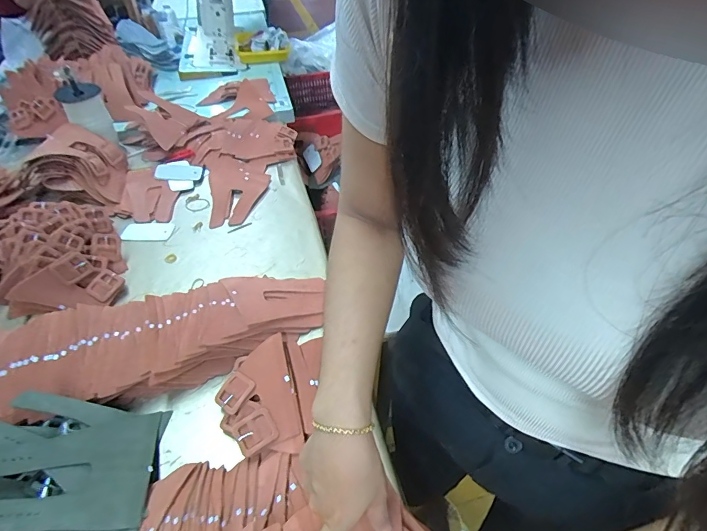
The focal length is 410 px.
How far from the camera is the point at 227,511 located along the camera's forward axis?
442 mm

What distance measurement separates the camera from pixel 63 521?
0.41 m

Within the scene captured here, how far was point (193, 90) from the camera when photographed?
125.8 centimetres

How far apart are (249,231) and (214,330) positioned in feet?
0.96

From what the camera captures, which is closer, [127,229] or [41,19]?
[127,229]

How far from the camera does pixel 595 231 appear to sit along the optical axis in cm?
18.3

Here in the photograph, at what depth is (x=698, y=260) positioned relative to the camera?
15.8 cm

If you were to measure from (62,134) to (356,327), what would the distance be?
89.8 centimetres

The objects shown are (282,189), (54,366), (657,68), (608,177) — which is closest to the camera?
(657,68)

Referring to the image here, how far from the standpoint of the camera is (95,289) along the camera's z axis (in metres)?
0.70

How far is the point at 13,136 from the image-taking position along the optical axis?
105.1 centimetres

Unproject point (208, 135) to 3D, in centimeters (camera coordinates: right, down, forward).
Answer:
(-37.6, -33.6, 105.3)

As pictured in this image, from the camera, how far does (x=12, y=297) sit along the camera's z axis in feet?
2.18

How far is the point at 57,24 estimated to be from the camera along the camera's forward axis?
1.23 metres

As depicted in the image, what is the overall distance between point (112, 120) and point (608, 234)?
1.14 metres

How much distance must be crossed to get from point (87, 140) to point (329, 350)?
33.97 inches

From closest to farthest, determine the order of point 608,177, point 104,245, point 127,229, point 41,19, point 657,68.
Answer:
point 657,68, point 608,177, point 104,245, point 127,229, point 41,19

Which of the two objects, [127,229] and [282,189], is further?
[282,189]

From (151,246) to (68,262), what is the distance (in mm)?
158

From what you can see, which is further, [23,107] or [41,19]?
[41,19]

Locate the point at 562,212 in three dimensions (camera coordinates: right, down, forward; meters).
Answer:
(0.096, -0.025, 0.189)

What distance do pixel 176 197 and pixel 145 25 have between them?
0.99 metres

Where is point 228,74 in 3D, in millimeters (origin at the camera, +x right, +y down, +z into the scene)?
(-414, -630, 1344)
